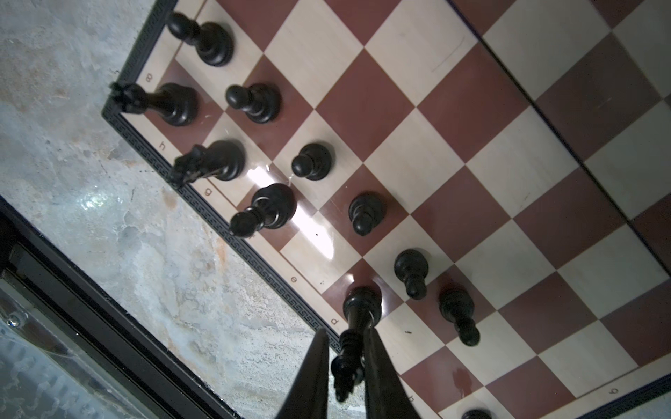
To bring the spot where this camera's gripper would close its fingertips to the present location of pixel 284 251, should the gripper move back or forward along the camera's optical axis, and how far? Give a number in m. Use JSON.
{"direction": "forward", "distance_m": 0.030}

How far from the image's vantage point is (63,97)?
14.1cm

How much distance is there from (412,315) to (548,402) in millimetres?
83

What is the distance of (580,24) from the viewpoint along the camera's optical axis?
0.085 meters

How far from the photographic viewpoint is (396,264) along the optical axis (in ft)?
0.365

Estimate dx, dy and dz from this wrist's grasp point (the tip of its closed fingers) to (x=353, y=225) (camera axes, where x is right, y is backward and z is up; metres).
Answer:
(0.005, 0.003, 0.043)

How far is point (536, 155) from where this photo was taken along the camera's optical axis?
0.097m

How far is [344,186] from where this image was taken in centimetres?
11.1

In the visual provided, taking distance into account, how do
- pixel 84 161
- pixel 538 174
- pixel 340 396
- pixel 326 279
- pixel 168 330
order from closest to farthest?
pixel 340 396
pixel 538 174
pixel 326 279
pixel 84 161
pixel 168 330

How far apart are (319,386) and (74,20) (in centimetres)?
21.0

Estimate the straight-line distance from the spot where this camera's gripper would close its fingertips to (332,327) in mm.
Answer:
39

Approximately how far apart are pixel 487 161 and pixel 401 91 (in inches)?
1.79

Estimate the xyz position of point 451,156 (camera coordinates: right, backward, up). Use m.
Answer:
(0.046, -0.102, 0.020)

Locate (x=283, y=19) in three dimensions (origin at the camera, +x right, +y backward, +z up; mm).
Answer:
(-25, -99, 73)

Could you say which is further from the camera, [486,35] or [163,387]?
[163,387]

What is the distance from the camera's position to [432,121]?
0.326ft

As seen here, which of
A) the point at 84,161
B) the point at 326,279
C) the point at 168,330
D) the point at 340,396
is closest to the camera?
the point at 340,396

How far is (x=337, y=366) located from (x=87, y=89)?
19.5cm

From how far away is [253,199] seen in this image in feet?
0.363

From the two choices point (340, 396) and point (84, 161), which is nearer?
point (340, 396)

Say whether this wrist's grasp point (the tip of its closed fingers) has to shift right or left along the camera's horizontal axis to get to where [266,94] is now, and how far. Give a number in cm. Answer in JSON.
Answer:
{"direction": "left", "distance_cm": 3.2}

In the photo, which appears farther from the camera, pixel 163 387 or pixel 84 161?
pixel 163 387

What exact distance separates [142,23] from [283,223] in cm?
12.5

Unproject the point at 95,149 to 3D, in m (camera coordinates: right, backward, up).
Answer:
(-0.154, -0.146, 0.033)

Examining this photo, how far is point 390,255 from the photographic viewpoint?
116 mm

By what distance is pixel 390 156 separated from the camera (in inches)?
4.14

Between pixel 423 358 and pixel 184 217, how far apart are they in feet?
0.527
